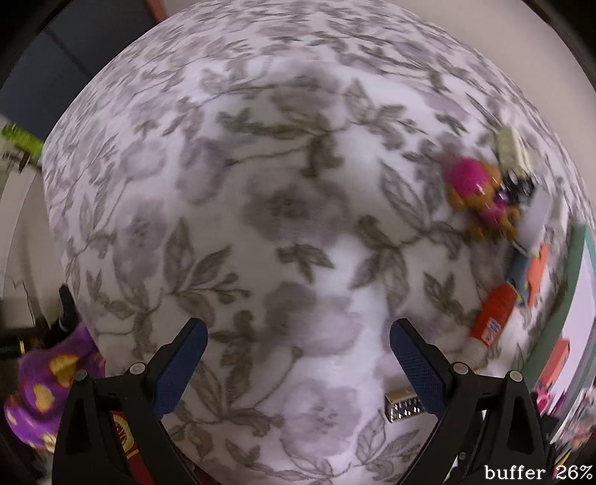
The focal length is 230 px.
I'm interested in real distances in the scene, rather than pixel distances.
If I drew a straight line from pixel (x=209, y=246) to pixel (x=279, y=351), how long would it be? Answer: 3.4 inches
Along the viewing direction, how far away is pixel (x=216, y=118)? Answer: 6.6 inches
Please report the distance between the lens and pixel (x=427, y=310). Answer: 5.5 inches
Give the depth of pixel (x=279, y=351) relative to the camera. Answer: 5.5 inches
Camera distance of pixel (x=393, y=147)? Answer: 6.1 inches
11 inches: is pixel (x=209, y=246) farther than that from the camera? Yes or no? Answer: no
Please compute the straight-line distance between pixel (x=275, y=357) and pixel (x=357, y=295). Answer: 2.7 inches
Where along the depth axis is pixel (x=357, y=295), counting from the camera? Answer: 5.7 inches
